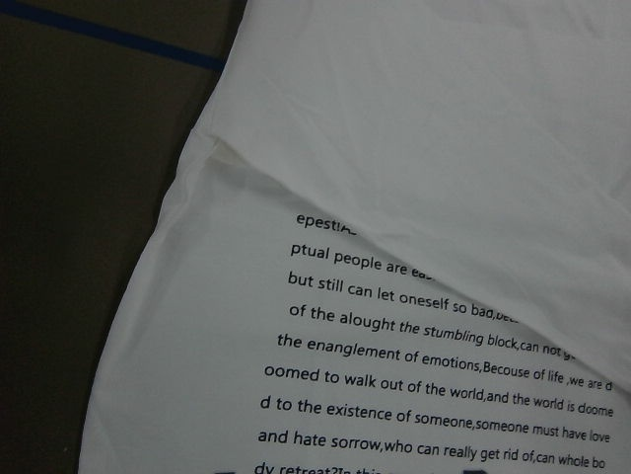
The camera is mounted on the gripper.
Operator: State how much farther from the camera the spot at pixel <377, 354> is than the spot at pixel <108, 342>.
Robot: The spot at pixel <377, 354> sits 5.2 cm further back.
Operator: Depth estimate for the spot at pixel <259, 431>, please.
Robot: It's 31.5 cm away.
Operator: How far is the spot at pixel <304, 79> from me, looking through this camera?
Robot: Estimated at 33.8 cm.
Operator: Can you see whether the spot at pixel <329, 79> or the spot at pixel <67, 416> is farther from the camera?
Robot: The spot at pixel <329, 79> sits farther back.
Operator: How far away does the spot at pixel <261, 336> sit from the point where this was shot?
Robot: Depth: 31.9 cm.
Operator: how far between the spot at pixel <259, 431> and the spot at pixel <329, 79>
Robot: roughly 25.7 cm
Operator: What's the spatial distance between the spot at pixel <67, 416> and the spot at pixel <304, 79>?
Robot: 27.4 cm
